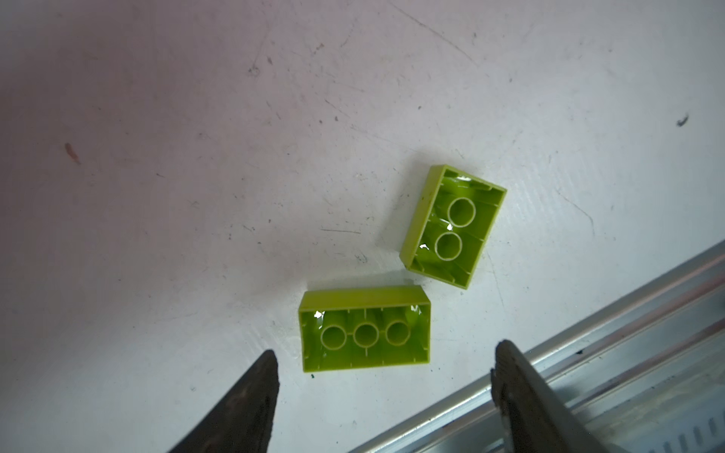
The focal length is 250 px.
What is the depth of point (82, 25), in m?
0.113
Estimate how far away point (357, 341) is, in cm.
12.5
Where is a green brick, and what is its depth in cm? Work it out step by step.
Pixel: (363, 327)
Edges: (301, 332), (430, 322)
Apparent size = √((430 - 301)² + (332 - 322)²) = 129 px
Physical size ≈ 6.3 cm
Distance from the camera = focal length × physical size / apparent size = 250 × 6.3 / 129 = 12.2 cm
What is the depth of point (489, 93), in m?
0.128
